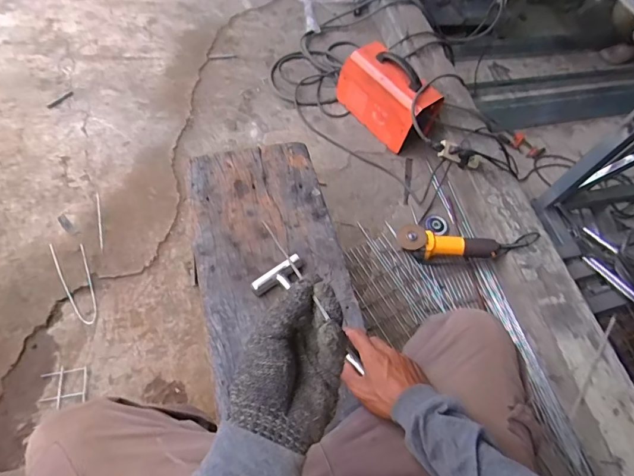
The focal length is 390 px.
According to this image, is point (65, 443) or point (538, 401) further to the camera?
point (538, 401)

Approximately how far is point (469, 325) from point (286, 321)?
0.348m

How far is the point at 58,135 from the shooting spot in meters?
1.274

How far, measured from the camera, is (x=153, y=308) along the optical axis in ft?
3.370

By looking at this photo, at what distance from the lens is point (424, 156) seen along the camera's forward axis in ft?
4.443

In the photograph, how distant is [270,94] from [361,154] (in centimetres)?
42.1

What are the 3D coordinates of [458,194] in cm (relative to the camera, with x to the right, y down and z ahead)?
(45.6, -14.1, 127.4)

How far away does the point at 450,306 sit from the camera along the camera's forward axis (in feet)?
3.629

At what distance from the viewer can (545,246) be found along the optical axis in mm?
1110

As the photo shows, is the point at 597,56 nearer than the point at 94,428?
No

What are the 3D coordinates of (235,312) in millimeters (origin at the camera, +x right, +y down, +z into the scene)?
(-130, 119, 622)

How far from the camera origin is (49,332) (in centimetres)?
97.3

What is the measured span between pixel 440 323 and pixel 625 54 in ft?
8.095

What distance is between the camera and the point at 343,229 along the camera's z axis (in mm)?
1193

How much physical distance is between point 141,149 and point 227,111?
0.325 meters

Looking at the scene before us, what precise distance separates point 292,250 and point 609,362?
33.69 inches

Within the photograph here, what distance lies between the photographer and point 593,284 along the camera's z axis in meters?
1.310

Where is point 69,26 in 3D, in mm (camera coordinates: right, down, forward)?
(-986, -841, 1536)

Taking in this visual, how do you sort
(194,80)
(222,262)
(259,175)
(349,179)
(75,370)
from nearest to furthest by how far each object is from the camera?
(222,262) → (259,175) → (75,370) → (349,179) → (194,80)

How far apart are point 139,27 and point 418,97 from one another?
1.151 meters

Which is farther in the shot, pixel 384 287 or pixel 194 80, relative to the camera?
pixel 194 80

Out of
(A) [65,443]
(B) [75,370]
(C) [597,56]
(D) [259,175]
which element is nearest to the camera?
(A) [65,443]

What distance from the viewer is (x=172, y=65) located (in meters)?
1.475
